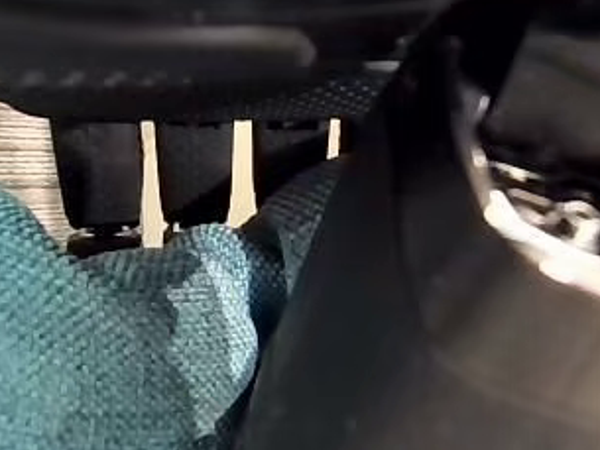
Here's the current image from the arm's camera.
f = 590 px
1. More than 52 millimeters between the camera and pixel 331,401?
yes
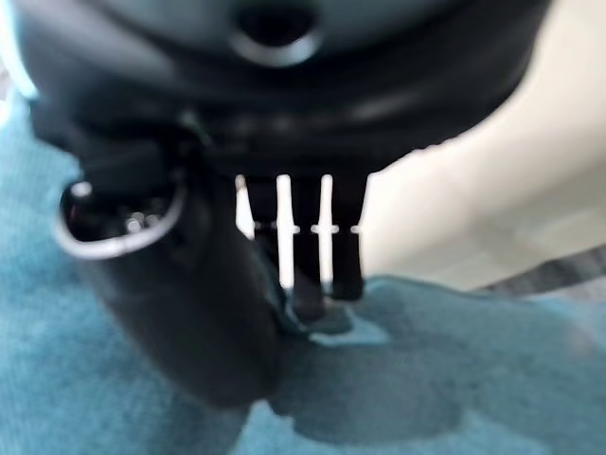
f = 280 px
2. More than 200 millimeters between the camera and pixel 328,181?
no
